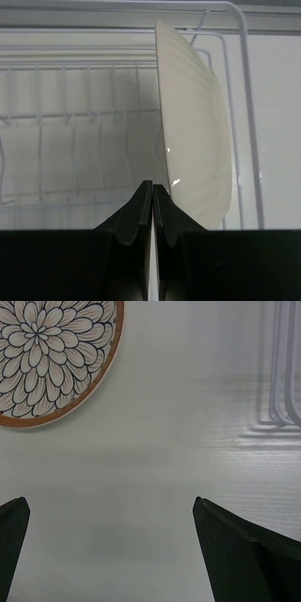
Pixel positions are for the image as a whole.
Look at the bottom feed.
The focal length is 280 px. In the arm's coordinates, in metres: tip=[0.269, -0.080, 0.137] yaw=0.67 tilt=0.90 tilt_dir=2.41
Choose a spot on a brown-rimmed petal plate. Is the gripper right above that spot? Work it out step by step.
Brown-rimmed petal plate: at (30, 359)
Where the gripper would land: (143, 488)
Error right in the image ~ -0.116 m
Error up in the image ~ 0.138 m
Image right, in the arm's axes = (cos(yaw), sin(yaw)) = (cos(0.67), sin(0.67)) = (0.784, 0.621)
Image up, in the arm's axes = (-sin(yaw), cos(yaw)) = (-0.621, 0.784)
Move = error right * image right + error up * image up = -0.116 * (0.784, 0.621) + 0.138 * (-0.621, 0.784) = (-0.177, 0.036) m
Target = tip + move = (0.269, -0.080) + (-0.177, 0.036) = (0.092, -0.044) m
Distance to move = sqrt((-0.177)**2 + 0.036**2) = 0.181 m
Lined up (within 0.02 m)? 0.181 >= 0.02, so no
